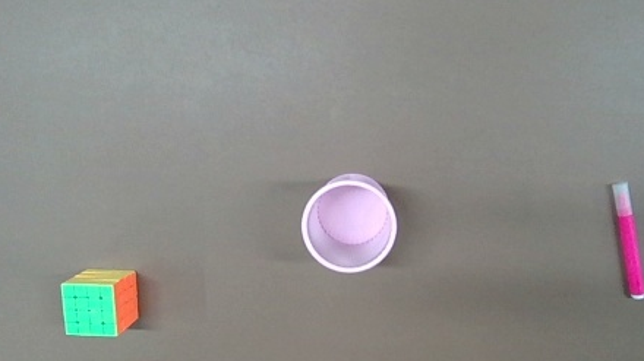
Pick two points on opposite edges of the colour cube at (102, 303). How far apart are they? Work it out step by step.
True span ≈ 7.8 cm
Edges: (62, 303), (136, 303)
Span in pixels = 136 − 62 = 74 px
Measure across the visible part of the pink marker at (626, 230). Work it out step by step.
True span ≈ 13.1 cm
Edges: (619, 183), (638, 299)
Span in pixels = √((638 − 619)² + (299 − 183)²) = 118 px
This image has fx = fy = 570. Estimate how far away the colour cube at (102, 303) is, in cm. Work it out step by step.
Distance = focal length × true span ÷ span in pixels = 570 × 7.8 ÷ 74 = 60.1 cm
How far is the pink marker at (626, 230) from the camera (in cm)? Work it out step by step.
Distance = focal length × true span ÷ span in pixels = 570 × 13.1 ÷ 118 = 63.3 cm
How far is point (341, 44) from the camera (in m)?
0.602
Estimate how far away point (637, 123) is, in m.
0.598
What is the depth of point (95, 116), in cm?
63.4
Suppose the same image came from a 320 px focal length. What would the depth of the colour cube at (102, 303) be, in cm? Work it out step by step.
Distance = focal length × true span ÷ span in pixels = 320 × 7.8 ÷ 74 = 33.7 cm
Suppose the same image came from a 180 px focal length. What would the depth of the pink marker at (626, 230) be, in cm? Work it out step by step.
Distance = focal length × true span ÷ span in pixels = 180 × 13.1 ÷ 118 = 20.0 cm
